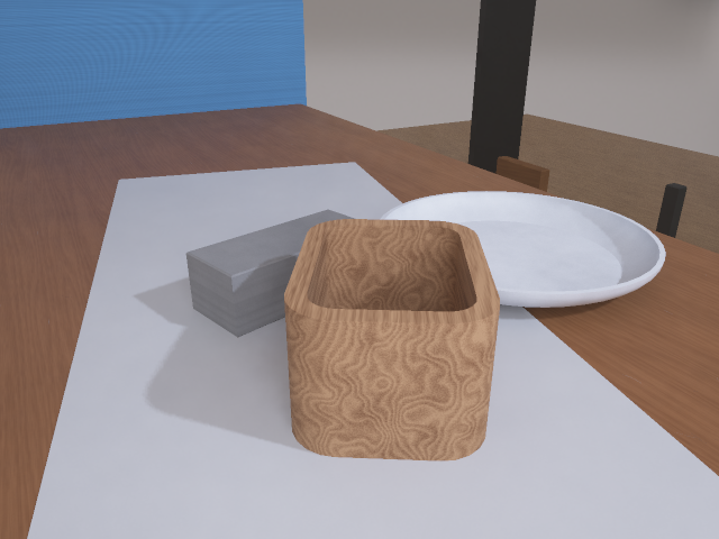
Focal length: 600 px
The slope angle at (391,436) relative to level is 90°.
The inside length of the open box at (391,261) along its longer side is 9 centimetres.
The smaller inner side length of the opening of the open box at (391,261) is 7 centimetres.
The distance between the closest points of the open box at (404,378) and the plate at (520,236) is 2 centimetres.
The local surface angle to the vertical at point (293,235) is 90°.
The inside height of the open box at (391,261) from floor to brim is 5 centimetres.
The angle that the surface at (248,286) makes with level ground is 90°.
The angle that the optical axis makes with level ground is 25°.
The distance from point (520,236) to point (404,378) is 26 centimetres.
